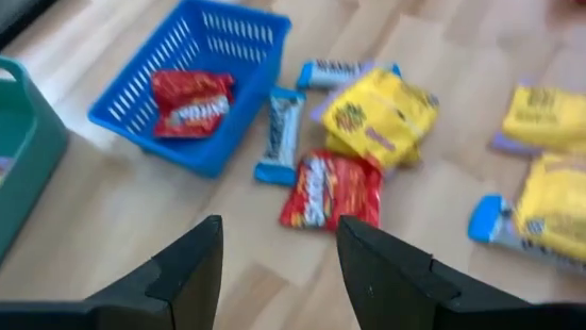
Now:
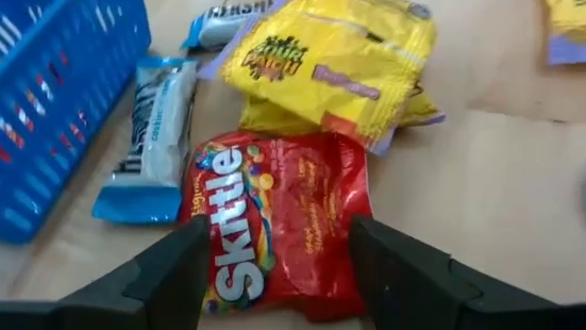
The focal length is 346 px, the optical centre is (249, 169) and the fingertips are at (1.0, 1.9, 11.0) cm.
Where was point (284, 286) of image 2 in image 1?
[333, 223]
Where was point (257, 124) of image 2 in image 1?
[334, 147]
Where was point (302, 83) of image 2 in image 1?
[359, 135]
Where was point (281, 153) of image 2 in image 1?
[342, 166]
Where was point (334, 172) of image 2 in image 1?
[365, 181]
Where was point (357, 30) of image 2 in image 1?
[394, 111]
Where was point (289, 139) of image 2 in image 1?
[347, 159]
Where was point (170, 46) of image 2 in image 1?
[288, 79]
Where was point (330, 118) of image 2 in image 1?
[368, 155]
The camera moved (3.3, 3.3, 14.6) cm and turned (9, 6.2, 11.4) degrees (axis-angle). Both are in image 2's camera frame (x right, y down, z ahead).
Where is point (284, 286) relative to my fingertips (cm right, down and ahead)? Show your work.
Same point in image 1: (333, 223)
Lens distortion: small, but the shift is too small to rely on once the turn is undone
Depth ≈ 9.6 cm
Right of the camera = (x - centre x) * depth / focal length = (284 - 249) * 9.6 / 346 = 1.0 cm
Down from the camera = (y - centre y) * depth / focal length = (286 - 169) * 9.6 / 346 = 3.2 cm
From the fingertips = (right, down, depth) - fingertips = (1.0, 3.2, 9.6) - (1.0, 1.9, 11.0) = (0.0, 1.3, -1.4) cm
Would closing now pinch that exact spot? yes
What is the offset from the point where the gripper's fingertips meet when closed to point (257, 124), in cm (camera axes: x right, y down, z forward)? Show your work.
Same point in image 1: (334, 147)
Lens distortion: small
With the camera's turn undone = (334, 147) rotated by (-9, -6.2, -11.4) degrees = (295, 189)
Disparity in y = 189 - 124 = 65 px
Pixels from centre = 189 - 169 = 20 px
Depth = (focal length * move down - pixels from centre * move ahead) / disparity = (346 * 3.3 - 20 * 14.6) / 65 = (1141.8 - 292) / 65 = 849.8 / 65 = 13.1 cm
Right of the camera = (x - centre x) * depth / focal length = (257 - 249) * 13.1 / 346 = 0.3 cm
Down from the camera = (y - centre y) * depth / focal length = (124 - 169) * 13.1 / 346 = -1.7 cm
From the fingertips = (right, down, depth) - fingertips = (0.3, -1.7, 13.1) - (1.0, 1.9, 11.0) = (-0.7, -3.6, 2.1) cm
Would closing now pinch that exact spot? no
